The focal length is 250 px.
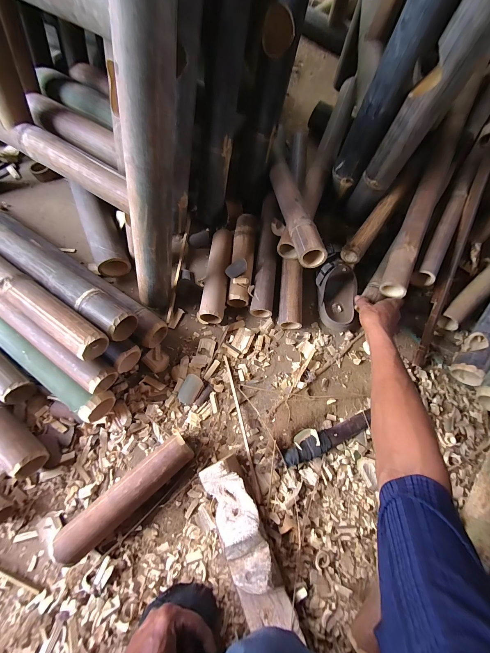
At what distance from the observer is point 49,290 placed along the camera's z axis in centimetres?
48.0

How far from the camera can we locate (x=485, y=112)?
73.3 centimetres

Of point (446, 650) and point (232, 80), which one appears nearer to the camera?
point (446, 650)

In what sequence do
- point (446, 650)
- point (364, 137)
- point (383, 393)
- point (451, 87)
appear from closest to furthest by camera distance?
point (446, 650)
point (383, 393)
point (451, 87)
point (364, 137)

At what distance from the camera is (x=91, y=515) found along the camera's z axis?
410mm

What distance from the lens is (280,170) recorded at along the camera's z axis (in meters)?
0.620

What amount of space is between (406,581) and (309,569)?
1.054 ft

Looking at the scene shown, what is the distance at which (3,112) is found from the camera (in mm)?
459

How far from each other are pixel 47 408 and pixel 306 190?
0.757 m

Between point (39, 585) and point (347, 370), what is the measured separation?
0.679 m

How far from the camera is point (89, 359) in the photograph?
449 mm

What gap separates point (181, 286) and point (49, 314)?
280mm

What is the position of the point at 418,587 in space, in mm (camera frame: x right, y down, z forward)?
(135, 203, 196)

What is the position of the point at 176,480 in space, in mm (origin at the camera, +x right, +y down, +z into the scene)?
(-128, 289, 474)

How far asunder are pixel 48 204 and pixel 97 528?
0.814m

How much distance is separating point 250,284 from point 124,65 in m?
0.408

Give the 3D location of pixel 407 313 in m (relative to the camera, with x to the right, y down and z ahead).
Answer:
(0.412, -0.032, 0.638)

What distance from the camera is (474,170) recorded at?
0.638 metres

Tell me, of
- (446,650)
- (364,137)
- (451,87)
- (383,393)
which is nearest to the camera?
(446,650)

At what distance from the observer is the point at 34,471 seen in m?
0.452

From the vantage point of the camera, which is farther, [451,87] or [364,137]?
[364,137]

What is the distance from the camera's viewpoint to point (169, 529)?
45.2 cm
